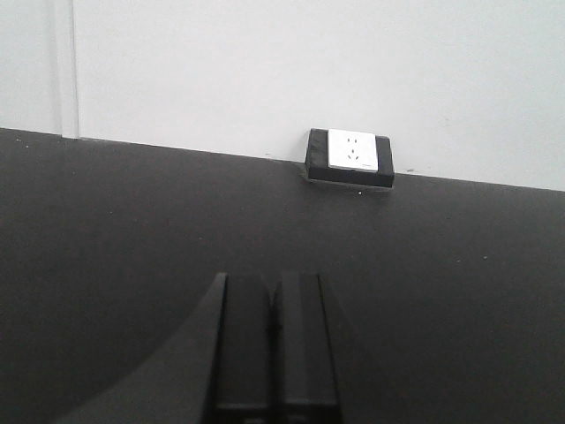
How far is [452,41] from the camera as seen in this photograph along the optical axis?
0.74 meters

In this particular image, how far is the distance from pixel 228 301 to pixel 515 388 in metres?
0.34

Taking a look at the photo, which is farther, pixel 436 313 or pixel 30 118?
pixel 30 118

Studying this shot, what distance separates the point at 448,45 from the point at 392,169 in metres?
0.23

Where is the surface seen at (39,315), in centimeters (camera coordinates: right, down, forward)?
(-18.8, 9.8, 35.8)

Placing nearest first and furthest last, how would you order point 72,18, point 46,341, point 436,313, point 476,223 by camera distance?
point 46,341 < point 436,313 < point 476,223 < point 72,18

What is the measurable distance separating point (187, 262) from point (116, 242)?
85 millimetres

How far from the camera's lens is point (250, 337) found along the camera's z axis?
3.64 inches

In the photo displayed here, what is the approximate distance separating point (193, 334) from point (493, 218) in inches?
27.02

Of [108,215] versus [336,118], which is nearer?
[108,215]

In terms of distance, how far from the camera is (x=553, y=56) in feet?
2.46

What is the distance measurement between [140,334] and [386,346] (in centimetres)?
20.5

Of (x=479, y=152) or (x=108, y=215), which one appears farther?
(x=479, y=152)

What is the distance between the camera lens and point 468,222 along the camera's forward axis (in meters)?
0.65

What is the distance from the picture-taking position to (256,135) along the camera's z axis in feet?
2.64

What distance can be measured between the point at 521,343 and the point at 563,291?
142 mm

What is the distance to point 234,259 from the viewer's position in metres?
0.48

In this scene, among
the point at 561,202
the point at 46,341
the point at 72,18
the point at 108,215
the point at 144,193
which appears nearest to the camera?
the point at 46,341

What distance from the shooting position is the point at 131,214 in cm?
54.4

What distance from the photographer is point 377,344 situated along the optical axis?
1.233ft

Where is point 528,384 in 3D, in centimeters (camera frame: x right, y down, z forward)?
(20.6, 15.2, 35.2)

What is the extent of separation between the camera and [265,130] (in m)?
0.80

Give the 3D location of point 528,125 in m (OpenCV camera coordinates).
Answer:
(0.466, -0.124, 0.798)
